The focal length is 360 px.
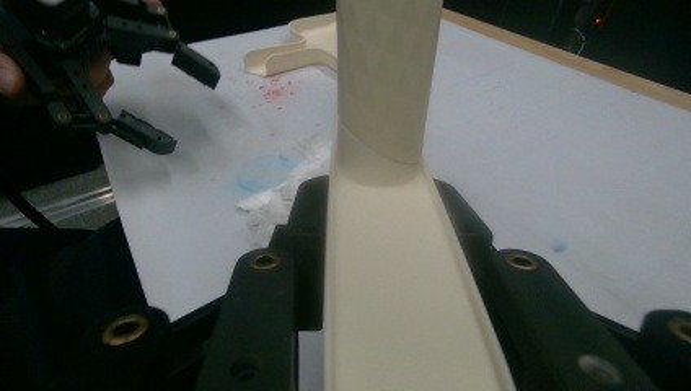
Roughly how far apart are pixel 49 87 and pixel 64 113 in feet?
0.059

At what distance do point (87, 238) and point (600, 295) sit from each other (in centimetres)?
39.3

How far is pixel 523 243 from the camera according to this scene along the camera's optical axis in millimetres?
228

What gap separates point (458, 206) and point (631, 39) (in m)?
1.888

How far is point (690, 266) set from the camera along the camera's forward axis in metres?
0.217

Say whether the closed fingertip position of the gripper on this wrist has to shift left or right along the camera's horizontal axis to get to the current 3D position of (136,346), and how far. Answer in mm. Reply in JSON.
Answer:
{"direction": "left", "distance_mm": 42}

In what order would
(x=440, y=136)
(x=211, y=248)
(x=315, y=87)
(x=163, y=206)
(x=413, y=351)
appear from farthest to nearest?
(x=315, y=87) → (x=440, y=136) → (x=163, y=206) → (x=211, y=248) → (x=413, y=351)

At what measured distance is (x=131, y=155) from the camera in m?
0.293

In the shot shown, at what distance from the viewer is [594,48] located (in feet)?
5.237

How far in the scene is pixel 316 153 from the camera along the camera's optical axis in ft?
0.966

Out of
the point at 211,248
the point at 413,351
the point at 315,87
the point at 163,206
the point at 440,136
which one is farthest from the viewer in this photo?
the point at 315,87

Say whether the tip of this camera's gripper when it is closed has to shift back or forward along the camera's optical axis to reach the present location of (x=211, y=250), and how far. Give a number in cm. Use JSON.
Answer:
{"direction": "forward", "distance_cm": 11.1}

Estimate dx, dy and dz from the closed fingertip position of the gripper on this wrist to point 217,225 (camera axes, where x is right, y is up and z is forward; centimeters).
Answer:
(-9.4, -1.4, 12.6)

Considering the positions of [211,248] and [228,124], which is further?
[228,124]

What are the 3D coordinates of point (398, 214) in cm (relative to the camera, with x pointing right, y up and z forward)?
(1.3, -0.5, 8.7)

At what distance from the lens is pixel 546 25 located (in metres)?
1.468

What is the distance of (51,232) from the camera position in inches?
12.51

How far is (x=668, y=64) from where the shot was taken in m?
1.332

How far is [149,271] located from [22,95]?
0.485 feet

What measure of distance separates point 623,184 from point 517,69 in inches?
8.13

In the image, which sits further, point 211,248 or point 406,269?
point 211,248

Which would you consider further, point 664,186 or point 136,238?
point 664,186

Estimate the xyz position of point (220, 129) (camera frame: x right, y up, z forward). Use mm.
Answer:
(-113, 60, 322)

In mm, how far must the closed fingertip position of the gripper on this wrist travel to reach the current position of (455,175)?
183

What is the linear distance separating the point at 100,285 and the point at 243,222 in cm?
13.0

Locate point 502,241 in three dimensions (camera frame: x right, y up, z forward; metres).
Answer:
(0.102, -0.030, 0.229)

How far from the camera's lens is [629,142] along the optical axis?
0.312 meters
